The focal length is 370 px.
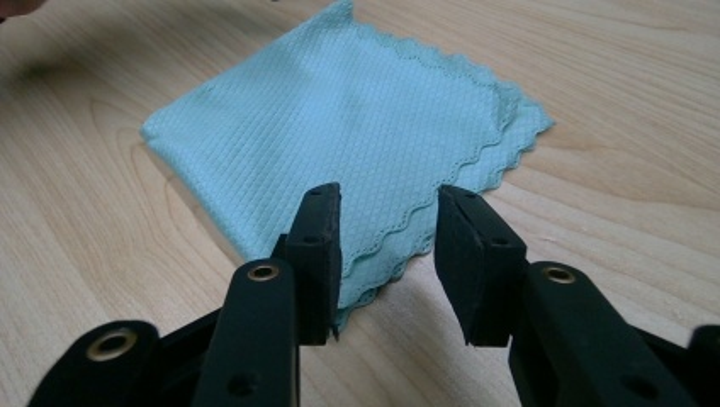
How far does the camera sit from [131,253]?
13.8 cm

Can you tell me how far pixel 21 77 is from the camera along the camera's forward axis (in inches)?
7.94

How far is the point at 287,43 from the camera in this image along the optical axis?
187mm

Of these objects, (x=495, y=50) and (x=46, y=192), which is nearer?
(x=46, y=192)

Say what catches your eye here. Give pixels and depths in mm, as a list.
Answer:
- cloth (340,119): 164 mm

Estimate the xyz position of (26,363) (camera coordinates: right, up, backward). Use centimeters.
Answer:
(-10.8, -5.2, -11.9)

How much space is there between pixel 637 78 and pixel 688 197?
66 mm

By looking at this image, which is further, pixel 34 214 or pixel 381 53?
pixel 381 53

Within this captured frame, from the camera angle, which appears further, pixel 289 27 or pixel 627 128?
pixel 289 27

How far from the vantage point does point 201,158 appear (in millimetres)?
150

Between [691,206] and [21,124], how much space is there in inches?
11.58

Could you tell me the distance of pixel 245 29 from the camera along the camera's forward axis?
21.1 cm

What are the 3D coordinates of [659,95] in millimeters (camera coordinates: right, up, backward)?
(133, 48, -162)

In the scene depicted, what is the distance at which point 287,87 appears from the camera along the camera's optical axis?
17.8cm

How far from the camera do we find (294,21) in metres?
0.21

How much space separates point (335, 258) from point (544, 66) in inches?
6.13

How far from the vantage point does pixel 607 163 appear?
5.70 inches

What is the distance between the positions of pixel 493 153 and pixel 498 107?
1.05 inches
